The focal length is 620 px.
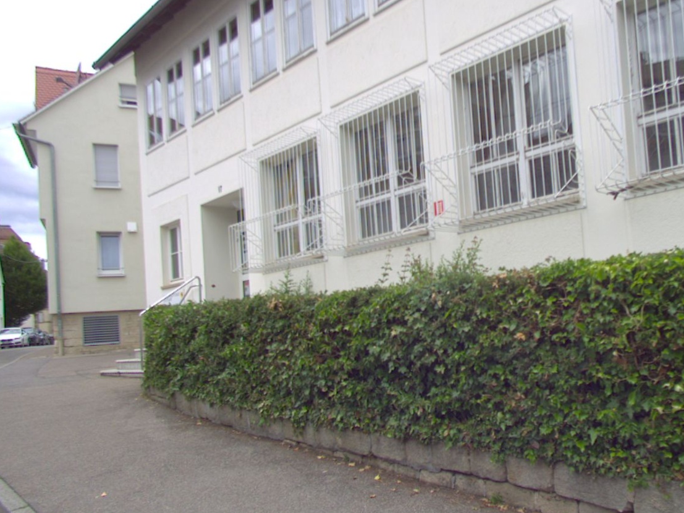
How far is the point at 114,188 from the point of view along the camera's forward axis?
73.2ft

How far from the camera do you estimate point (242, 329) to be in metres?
6.30

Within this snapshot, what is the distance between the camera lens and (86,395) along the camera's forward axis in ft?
31.8

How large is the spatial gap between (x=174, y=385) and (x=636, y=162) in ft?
18.8

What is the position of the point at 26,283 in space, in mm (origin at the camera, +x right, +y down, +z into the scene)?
(-30583, 2715, 65056)

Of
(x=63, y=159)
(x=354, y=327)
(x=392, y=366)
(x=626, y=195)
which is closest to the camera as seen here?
(x=392, y=366)

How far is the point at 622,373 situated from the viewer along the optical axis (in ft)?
10.3

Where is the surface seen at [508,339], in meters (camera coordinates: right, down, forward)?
(1.05, 0.50, 3.78)

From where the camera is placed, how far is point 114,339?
21.7 m

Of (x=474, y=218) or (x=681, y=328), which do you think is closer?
(x=681, y=328)

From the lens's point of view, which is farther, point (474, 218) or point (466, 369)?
point (474, 218)

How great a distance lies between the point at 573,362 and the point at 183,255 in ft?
39.1

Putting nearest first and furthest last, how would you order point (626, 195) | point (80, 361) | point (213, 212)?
point (626, 195) → point (213, 212) → point (80, 361)

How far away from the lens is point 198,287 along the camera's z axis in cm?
1230

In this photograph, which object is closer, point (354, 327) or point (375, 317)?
point (375, 317)

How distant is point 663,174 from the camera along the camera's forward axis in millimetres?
6157

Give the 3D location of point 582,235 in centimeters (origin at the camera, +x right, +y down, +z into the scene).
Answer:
(267, -23, 659)

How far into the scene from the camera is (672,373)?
301 cm

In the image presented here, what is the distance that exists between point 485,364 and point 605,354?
0.87 m

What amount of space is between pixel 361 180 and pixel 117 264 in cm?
1423

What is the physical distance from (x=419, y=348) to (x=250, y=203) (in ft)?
26.8

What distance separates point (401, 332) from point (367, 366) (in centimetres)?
58

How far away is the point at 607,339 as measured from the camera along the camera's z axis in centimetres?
330
